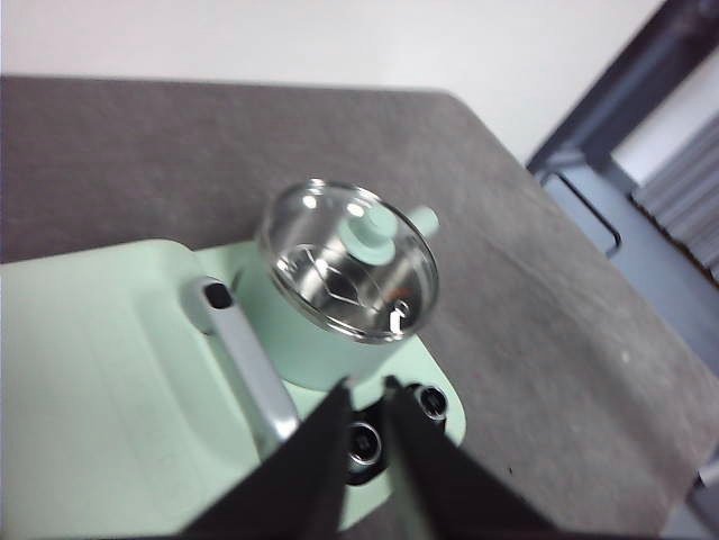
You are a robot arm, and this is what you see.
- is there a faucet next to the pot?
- yes, a grey one
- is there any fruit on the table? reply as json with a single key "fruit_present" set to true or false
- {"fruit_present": false}
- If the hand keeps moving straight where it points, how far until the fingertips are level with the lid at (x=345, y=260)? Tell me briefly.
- The lid at (x=345, y=260): 26.9 centimeters.
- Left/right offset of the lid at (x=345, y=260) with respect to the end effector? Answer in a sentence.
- My estimate is 1.9 centimeters to the left.
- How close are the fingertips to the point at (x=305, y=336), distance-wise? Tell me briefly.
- My estimate: 25.3 centimeters.
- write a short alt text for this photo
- a toy-like pale green sink and pot sit on a dark grey tabletop, with a blurry black gripper in front.
